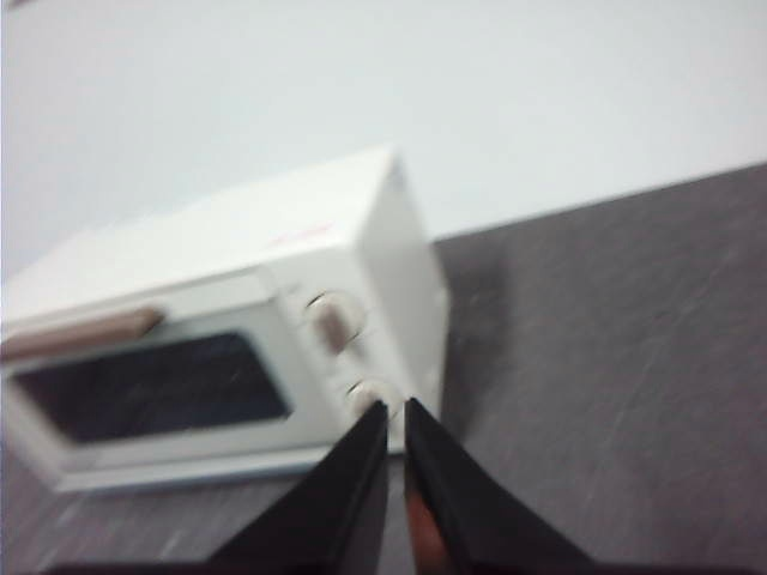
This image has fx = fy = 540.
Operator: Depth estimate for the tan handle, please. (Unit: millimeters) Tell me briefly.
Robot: Along the camera's viewing axis, the tan handle is 345 mm out.
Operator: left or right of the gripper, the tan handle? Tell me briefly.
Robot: With respect to the fingers, the tan handle is located on the left.
